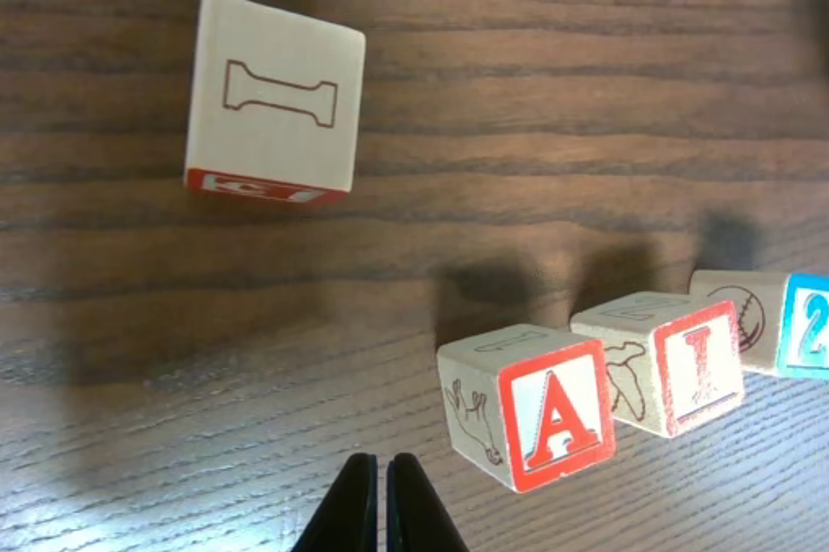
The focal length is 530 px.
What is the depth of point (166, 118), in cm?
11.5
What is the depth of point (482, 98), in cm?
14.2
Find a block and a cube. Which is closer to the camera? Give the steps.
Block: at (521, 373), depth ≈ 11.5 cm
Cube: at (279, 59), depth ≈ 9.3 cm
Comparison: 9.3 < 11.5
Answer: cube
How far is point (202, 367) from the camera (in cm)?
12.1
